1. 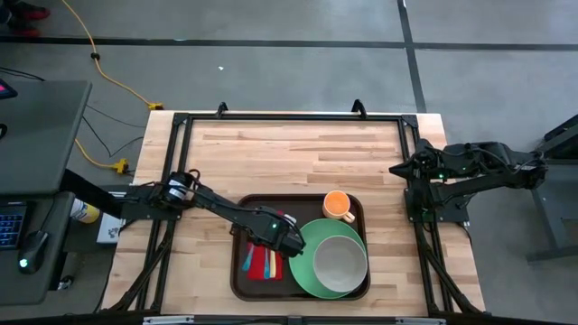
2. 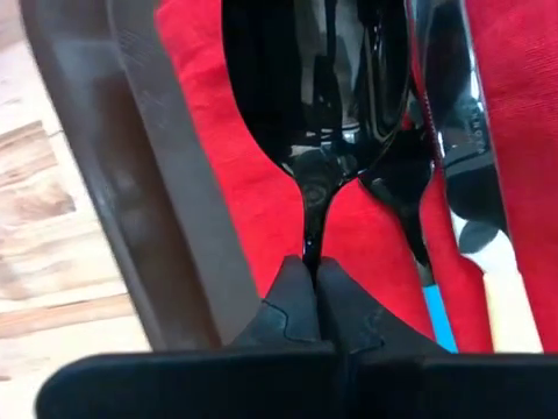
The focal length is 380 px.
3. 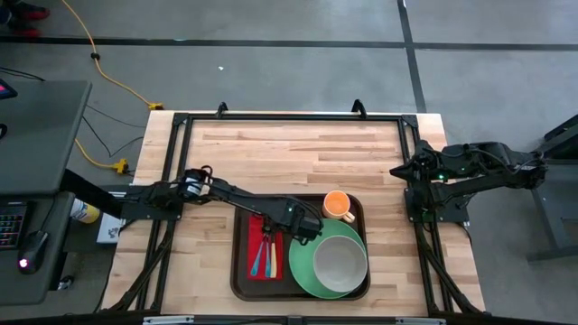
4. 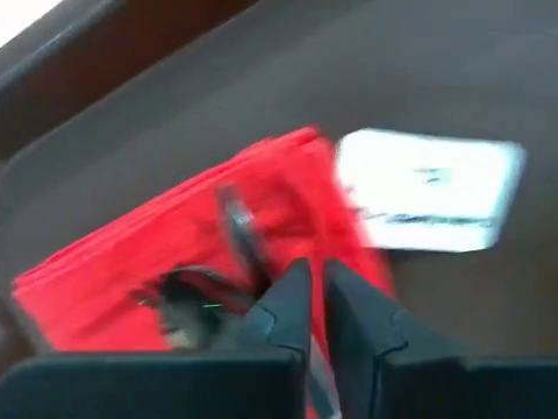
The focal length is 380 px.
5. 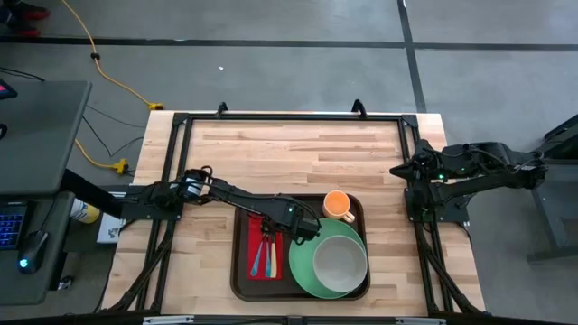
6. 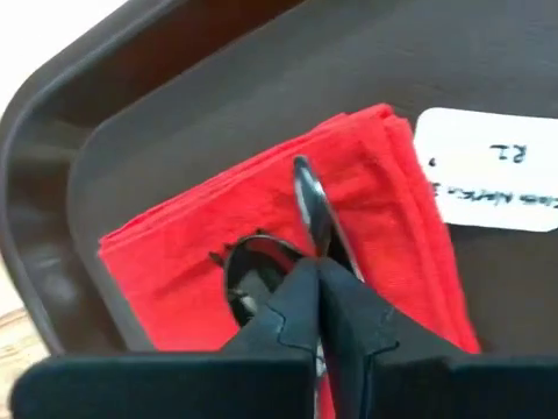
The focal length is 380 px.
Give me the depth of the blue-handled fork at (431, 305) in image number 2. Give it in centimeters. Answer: 13.2 cm
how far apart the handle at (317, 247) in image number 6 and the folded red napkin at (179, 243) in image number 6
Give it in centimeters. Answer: 5.2 cm
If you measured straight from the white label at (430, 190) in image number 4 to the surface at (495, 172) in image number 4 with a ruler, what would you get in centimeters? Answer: 2.1 cm
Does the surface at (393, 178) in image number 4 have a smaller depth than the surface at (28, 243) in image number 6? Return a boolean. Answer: True
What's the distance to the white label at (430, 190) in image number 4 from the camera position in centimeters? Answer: 12.0 cm
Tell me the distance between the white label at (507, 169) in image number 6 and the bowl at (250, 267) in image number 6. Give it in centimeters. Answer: 8.9 cm
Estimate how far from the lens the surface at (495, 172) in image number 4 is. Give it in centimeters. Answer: 11.7 cm
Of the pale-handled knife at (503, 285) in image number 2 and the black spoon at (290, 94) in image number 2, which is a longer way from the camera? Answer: The pale-handled knife
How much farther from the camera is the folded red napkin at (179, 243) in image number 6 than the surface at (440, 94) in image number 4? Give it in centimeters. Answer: 2.1 cm
